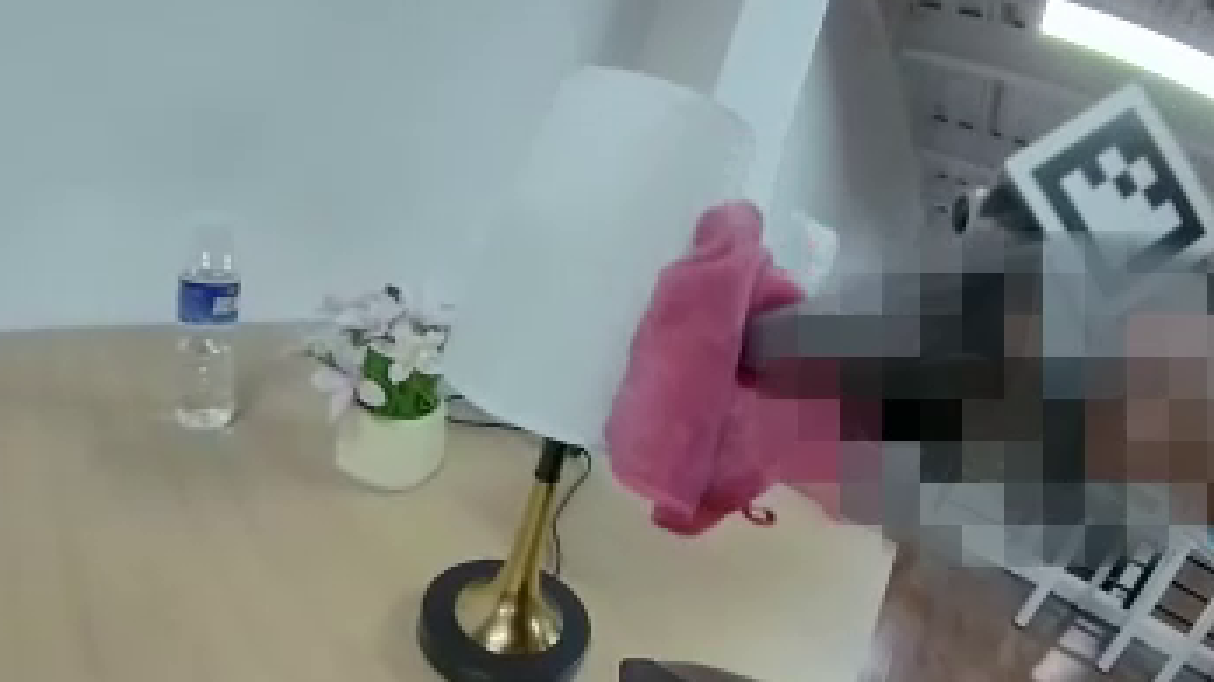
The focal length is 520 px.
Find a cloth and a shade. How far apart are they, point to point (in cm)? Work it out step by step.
Cloth: at (697, 382), depth ≈ 20.0 cm
Shade: at (593, 257), depth ≈ 22.9 cm
Offset across the image ≈ 7.1 cm
Depth offset = 22.9 − 20.0 = 2.9 cm
Straight-line distance = √(offset across the image² + depth offset²) = √(7.1² + 2.9²) = 7.7 cm
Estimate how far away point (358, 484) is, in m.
0.502
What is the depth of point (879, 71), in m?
2.770
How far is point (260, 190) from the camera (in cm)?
72.7
